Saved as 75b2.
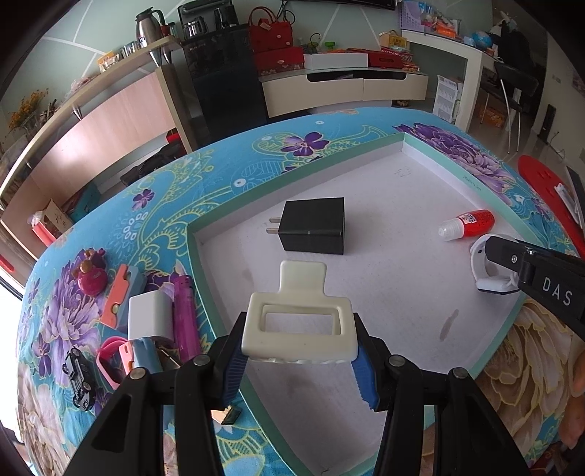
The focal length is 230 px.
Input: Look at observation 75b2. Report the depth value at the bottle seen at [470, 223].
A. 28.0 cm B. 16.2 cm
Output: B
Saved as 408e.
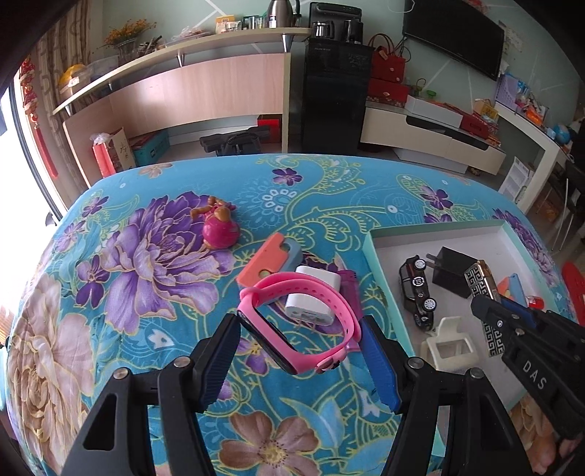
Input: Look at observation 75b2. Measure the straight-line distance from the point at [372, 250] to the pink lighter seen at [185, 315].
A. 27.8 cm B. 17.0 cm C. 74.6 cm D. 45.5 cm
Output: B
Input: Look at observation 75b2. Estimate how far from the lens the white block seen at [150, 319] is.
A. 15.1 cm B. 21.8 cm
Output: A
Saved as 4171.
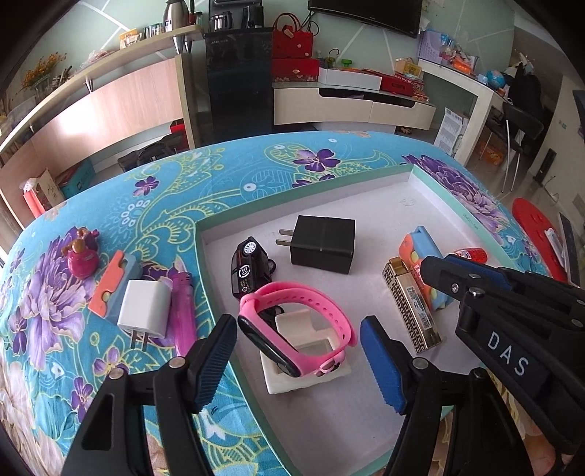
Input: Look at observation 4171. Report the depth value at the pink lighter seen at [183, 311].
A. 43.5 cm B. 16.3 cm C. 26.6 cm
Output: B
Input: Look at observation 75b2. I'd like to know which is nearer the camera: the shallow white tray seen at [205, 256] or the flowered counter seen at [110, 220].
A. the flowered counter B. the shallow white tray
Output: B
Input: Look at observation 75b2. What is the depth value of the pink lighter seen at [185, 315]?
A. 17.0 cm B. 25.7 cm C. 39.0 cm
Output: A
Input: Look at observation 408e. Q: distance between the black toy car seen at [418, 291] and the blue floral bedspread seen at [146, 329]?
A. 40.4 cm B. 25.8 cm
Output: B
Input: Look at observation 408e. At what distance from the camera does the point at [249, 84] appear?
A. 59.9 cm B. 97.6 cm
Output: B
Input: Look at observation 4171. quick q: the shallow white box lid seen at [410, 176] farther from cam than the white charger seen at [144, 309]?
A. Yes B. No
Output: A
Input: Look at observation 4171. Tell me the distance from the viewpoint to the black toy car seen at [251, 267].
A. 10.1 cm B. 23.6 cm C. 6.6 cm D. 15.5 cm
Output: D
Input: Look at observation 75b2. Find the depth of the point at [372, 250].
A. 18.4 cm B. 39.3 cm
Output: A
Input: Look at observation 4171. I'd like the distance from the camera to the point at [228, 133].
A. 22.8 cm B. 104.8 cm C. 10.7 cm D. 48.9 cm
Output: B
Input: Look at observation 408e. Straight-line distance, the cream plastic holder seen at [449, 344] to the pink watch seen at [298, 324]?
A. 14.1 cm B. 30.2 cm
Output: A
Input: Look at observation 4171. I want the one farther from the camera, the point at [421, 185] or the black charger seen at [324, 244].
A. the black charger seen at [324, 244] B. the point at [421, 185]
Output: B
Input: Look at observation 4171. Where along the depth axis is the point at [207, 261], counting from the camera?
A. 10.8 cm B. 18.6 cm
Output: B
